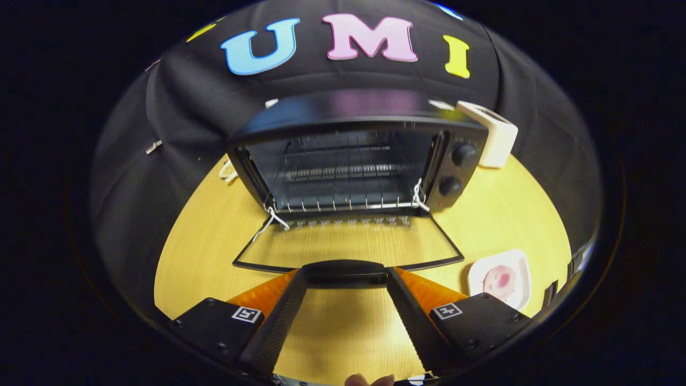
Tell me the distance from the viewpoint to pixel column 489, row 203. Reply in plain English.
Pixel column 489, row 203 sits 29.8 cm from the camera.
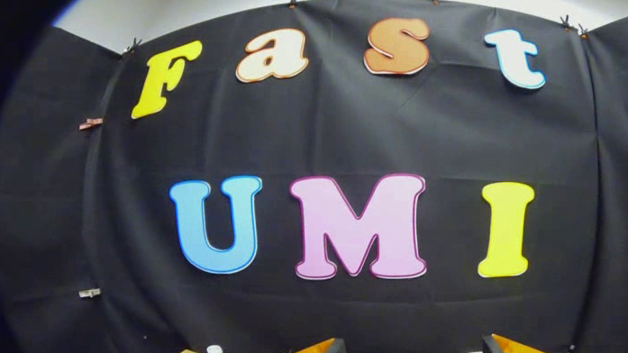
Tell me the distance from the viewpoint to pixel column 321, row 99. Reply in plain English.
Pixel column 321, row 99 sits 81.5 cm from the camera.
